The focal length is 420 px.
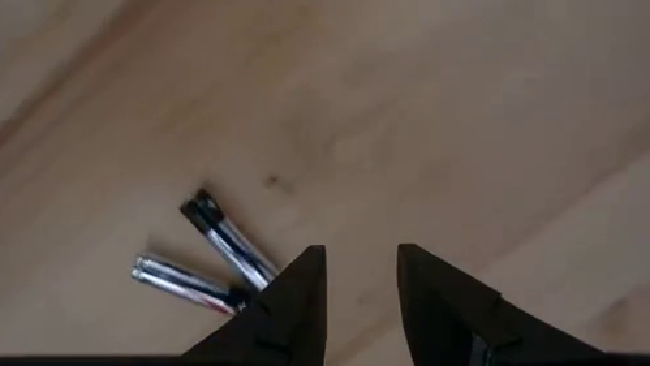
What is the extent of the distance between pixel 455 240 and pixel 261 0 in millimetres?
99

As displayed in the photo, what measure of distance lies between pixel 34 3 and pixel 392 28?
0.101m

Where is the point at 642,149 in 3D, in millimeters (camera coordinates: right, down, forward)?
(104, -11, 139)

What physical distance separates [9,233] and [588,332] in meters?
0.210

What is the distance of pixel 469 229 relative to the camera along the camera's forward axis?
14.5cm

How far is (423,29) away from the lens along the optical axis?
0.124 meters

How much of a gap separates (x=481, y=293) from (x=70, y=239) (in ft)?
0.422

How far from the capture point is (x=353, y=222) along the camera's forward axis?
14.1cm

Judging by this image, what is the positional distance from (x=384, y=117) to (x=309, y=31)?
0.112 ft

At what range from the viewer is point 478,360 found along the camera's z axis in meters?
0.061

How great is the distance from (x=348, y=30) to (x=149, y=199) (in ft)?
0.268

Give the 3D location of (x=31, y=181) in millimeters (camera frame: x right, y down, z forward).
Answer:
(-93, 0, 131)

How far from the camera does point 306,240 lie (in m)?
0.143

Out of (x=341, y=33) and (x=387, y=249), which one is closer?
(x=341, y=33)

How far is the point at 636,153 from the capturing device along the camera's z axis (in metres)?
0.139

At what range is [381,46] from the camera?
0.125 meters

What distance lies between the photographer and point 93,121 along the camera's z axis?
12.7 centimetres

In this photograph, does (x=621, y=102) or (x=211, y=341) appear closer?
(x=211, y=341)

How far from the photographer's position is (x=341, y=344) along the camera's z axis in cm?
15.6

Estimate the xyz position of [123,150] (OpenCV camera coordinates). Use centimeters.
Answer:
(-6.3, -1.0, 13.0)

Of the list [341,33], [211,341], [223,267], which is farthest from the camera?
[223,267]

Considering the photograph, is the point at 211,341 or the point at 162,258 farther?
the point at 162,258

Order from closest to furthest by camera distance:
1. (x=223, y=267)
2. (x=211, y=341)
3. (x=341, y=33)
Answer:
1. (x=211, y=341)
2. (x=341, y=33)
3. (x=223, y=267)
